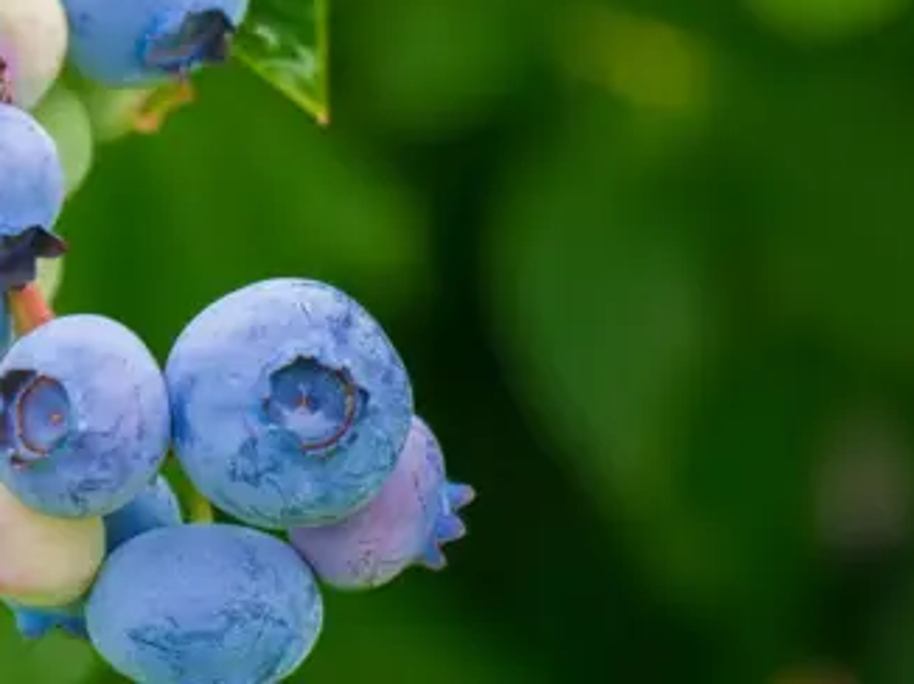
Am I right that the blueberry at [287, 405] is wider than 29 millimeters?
no
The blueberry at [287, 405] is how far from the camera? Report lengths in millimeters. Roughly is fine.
234 millimeters
